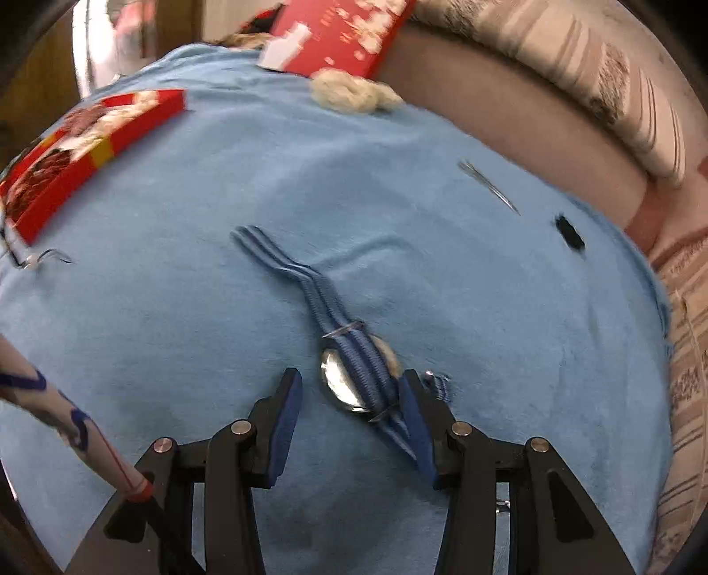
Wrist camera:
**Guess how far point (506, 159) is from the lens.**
33.5 centimeters

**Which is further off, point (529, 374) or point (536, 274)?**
point (536, 274)

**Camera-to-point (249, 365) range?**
11.8 centimeters

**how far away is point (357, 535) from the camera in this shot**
8.6 centimeters

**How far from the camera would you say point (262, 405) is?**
8.7 centimeters

